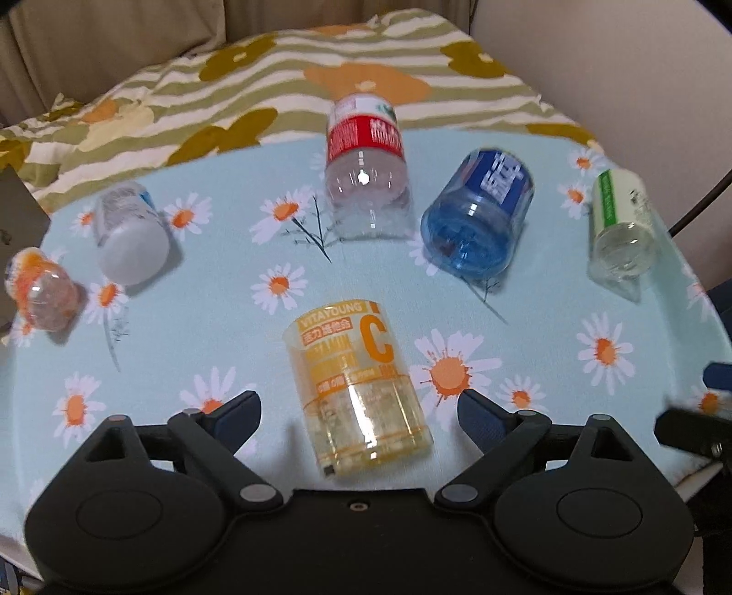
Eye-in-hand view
### In terms of depth, which comes first from the camera: the surface at (381, 467) or the floral blanket at (320, 83)? Answer in JSON.
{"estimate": "surface at (381, 467)"}

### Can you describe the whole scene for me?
Several bottles and can-like containers with different coloured labels are spread over a light blue surface printed with white daisies. A striped cloth with large yellow and orange flowers lies behind them. Black gripper parts reach in from the bottom of the view, on either side of a yellowish bottle.

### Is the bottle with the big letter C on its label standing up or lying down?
It looks like it is standing upright on the flowered surface.

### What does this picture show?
It shows a black robotic gripper over a daisy-patterned blue surface with a handful of colourful drink-style containers on it.

